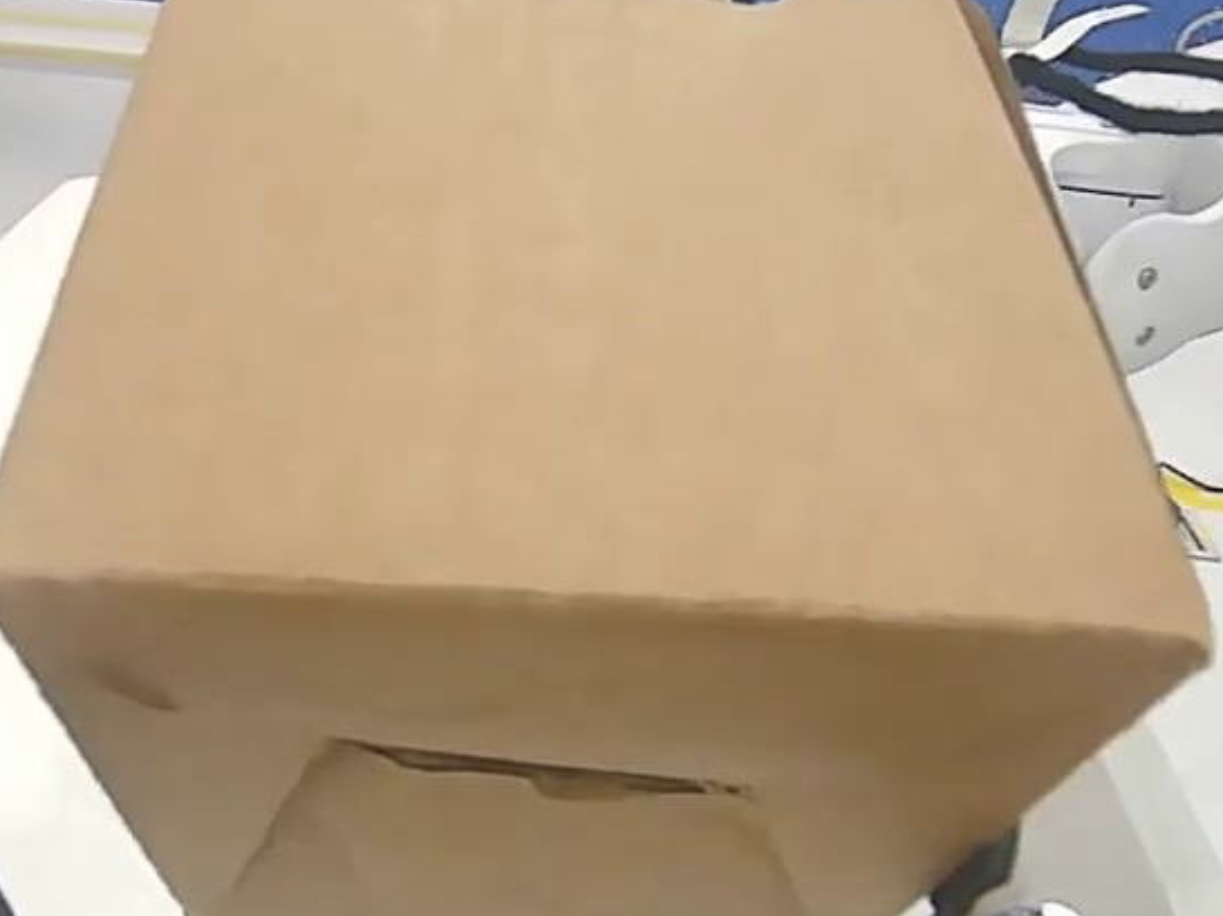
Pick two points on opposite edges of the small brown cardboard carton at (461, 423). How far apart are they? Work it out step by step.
Actual size ≈ 8.0 cm
Edges: (28, 391), (1156, 475)
Size in the image = sqrt((1156 - 28)^2 + (475 - 391)^2) = 1131 px
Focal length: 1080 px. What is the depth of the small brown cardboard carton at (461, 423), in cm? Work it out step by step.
Depth = focal length * actual size / size in the image = 1080 * 8.0 / 1131 = 7.6 cm
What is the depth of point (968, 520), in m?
0.072
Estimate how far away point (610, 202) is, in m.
0.089
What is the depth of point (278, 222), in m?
0.088
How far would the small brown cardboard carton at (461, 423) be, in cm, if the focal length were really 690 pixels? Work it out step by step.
Depth = focal length * actual size / size in the image = 690 * 8.0 / 1131 = 4.9 cm
